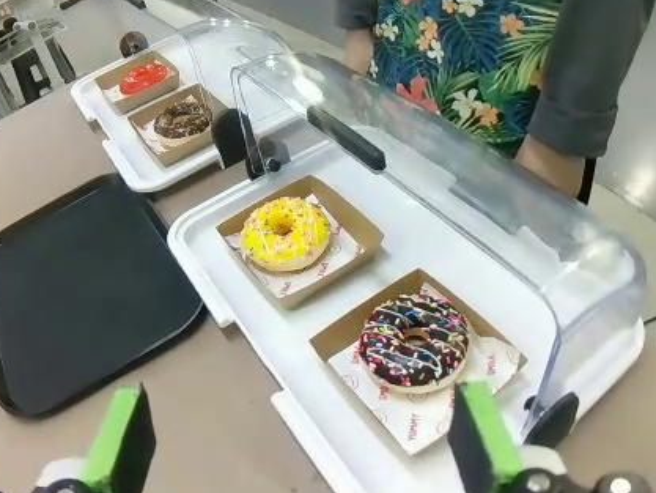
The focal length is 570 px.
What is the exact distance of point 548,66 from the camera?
50.0cm

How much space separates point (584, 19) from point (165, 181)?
0.520 metres

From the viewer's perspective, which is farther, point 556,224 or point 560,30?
point 560,30

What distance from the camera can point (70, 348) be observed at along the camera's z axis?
556 millimetres

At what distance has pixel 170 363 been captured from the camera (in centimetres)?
53.8

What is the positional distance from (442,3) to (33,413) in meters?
0.585

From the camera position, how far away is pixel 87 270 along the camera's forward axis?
642mm

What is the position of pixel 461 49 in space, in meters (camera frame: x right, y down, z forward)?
(0.143, -0.203, 0.565)

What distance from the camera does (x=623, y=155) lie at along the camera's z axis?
69.39 inches

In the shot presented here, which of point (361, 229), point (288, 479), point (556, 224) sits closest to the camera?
point (556, 224)

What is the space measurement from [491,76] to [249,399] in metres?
0.395

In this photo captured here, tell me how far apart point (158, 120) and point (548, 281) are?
660 millimetres

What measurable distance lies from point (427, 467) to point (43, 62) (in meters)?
2.036

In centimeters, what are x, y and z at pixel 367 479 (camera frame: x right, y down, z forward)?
(3.2, 17.2, 40.3)

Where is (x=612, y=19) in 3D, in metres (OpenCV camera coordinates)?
(0.249, -0.190, 0.427)

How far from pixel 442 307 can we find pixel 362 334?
69mm

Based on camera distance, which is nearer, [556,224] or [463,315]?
[556,224]

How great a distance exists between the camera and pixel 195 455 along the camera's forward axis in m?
0.466

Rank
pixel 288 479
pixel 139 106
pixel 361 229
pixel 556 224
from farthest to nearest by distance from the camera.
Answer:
pixel 139 106
pixel 361 229
pixel 288 479
pixel 556 224

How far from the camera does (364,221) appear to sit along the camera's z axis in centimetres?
56.6

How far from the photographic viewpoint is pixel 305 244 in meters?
0.550

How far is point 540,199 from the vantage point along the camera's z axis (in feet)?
1.158

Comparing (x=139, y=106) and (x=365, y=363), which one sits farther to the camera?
(x=139, y=106)
